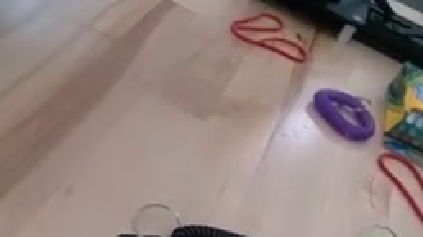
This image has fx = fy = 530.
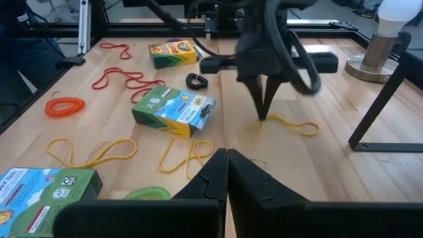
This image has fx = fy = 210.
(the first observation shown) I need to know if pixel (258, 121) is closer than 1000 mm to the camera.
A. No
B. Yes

B.

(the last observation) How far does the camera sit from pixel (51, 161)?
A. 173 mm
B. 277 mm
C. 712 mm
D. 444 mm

B.

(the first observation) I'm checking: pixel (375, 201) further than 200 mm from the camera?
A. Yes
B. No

A.

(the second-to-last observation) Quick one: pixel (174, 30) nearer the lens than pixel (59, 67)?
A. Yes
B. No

B.

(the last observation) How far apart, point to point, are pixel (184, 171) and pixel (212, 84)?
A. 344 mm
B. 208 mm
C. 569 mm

B.

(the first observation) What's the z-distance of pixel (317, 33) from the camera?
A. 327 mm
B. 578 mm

B.

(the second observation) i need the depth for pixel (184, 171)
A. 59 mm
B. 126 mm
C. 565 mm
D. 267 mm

D.

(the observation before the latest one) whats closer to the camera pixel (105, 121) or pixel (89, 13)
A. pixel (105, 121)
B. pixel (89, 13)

A.

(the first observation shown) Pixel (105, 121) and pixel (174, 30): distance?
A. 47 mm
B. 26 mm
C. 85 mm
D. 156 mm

D.

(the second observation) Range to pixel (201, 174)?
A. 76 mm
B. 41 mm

A.

